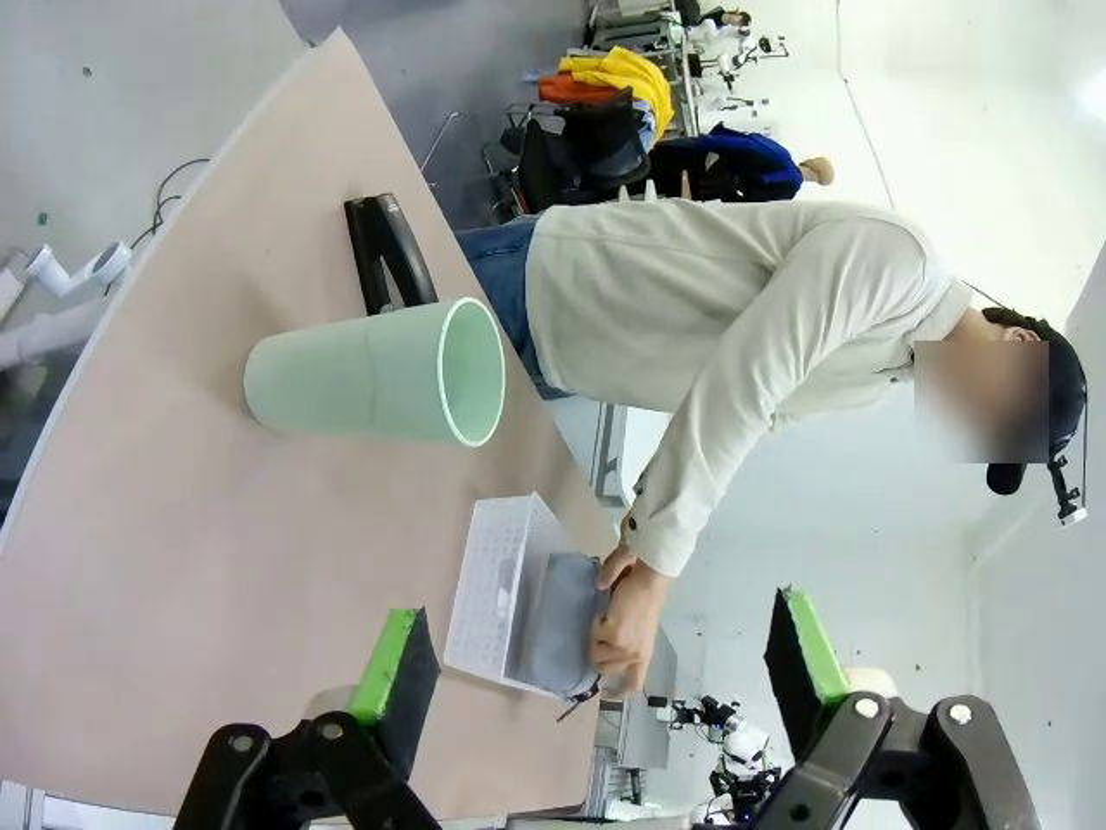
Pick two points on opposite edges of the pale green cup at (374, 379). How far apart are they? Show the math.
Actual size: about 7.0 cm
Edge pixels: (374, 317), (374, 436)
Apparent size = 436 - 317 = 119 px
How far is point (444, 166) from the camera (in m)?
2.464
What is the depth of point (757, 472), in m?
3.789
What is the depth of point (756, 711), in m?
3.535
